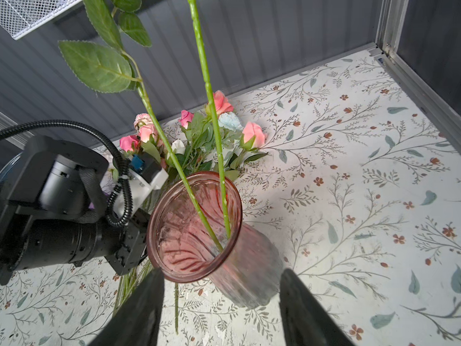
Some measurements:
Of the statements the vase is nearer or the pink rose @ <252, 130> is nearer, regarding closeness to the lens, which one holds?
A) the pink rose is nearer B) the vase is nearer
B
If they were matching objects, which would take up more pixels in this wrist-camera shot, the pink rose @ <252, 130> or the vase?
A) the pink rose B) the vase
B
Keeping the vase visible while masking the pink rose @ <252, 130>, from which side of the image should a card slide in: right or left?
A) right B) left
A
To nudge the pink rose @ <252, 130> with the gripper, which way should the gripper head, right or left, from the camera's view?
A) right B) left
A
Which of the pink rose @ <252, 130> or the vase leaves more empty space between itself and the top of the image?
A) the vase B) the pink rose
A
